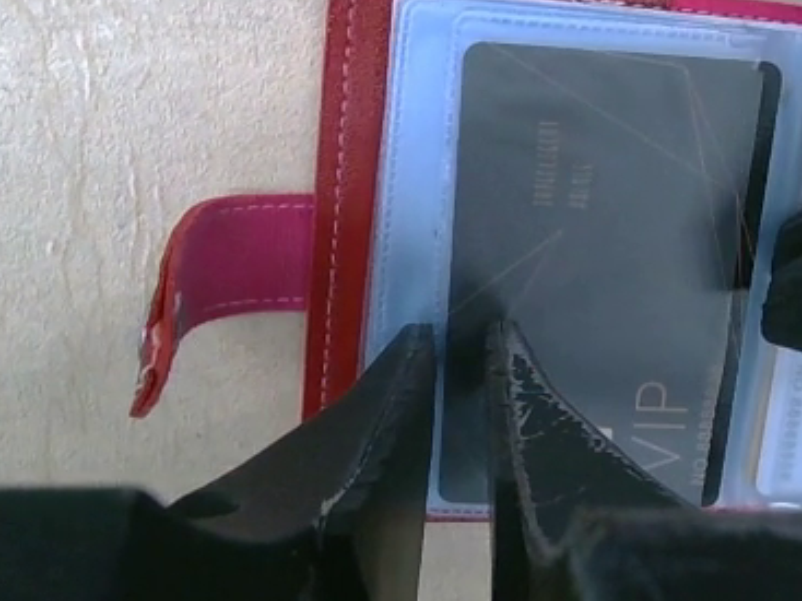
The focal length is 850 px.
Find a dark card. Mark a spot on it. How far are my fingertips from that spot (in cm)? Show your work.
Where the fingertips would meet: pixel (459, 341), depth ≈ 14.8 cm
Dark card: pixel (610, 167), depth ≈ 14.9 cm
Forward = object depth - fingertip depth = 14.9 - 14.8 = 0.1 cm
Right of the fingertips ≈ 2.6 cm
Down from the fingertips ≈ -3.0 cm
Straight-line distance = sqrt(forward^2 + right^2 + down^2) = sqrt(0.1^2 + 2.6^2 + (-3.0)^2) = 4.0 cm
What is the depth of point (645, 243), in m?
0.152
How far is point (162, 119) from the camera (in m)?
0.141
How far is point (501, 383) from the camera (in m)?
0.111
